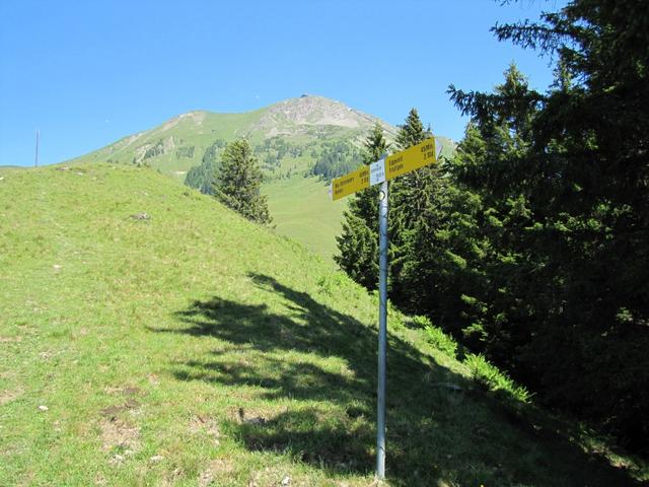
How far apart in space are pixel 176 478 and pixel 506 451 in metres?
5.14

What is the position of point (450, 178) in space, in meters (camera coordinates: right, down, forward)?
(2.26, -1.17, 8.33)

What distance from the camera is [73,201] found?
22.3 meters

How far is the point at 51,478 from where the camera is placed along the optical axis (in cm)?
499

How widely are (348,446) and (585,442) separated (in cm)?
787

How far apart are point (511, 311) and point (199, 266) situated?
13.9 metres

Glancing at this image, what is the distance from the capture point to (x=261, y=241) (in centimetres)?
2234

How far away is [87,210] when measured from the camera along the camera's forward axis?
21172 millimetres

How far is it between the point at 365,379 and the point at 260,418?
123 inches

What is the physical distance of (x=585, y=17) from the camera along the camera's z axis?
24.3ft

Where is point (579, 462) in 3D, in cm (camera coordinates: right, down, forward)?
(471, 404, 859)

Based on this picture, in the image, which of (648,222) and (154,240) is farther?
(154,240)

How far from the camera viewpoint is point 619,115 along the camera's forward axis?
6871 millimetres

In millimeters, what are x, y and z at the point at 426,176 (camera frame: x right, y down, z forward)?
(7954, -5263, 36312)

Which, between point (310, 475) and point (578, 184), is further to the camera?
point (578, 184)

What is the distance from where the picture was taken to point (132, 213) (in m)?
21.6

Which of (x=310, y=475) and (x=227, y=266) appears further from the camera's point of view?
(x=227, y=266)

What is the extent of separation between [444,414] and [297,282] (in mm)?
9888

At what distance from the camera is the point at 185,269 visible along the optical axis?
15.7 m

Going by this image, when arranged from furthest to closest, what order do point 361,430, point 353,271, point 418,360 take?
point 353,271 → point 418,360 → point 361,430

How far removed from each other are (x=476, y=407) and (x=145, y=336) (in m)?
7.02

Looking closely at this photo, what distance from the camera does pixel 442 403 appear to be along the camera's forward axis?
29.5ft

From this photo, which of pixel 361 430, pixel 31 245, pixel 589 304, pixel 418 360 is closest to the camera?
pixel 361 430
